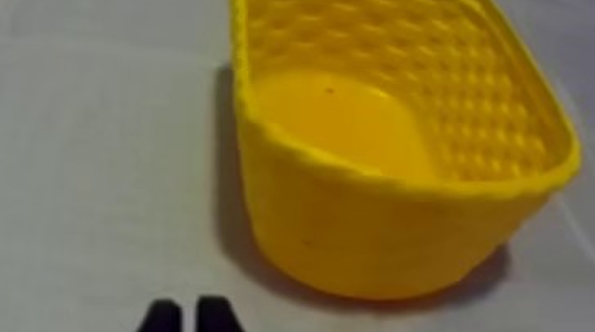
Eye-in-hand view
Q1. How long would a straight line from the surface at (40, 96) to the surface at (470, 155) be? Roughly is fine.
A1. They're about 11 in apart.

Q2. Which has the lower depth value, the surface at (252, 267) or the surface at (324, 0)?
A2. That would be the surface at (252, 267).

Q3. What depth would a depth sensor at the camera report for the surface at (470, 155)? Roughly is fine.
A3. That's 16 in.

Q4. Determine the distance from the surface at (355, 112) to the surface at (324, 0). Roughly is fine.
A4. About 3 in, straight-line.

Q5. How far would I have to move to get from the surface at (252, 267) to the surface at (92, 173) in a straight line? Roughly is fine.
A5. They're about 4 in apart.

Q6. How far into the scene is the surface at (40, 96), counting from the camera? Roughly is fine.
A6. 15 in, roughly.

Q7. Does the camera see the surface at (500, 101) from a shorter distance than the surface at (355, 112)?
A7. yes

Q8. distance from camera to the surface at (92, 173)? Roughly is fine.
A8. 14 in from the camera.

